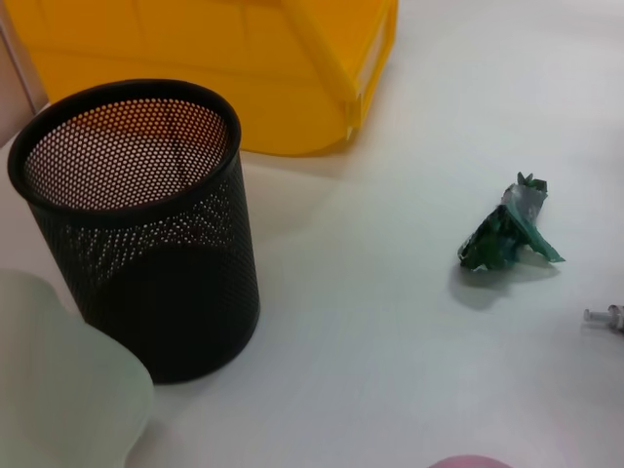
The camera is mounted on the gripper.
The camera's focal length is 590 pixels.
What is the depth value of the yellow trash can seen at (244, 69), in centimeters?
Around 32.6 centimeters

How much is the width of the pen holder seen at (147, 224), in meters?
Around 0.076 meters

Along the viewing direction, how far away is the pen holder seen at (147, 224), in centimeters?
Around 19.5 centimeters

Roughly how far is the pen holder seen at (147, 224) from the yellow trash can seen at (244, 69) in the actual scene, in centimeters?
Around 15.8 centimeters

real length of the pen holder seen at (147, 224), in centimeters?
Around 12.9 centimeters

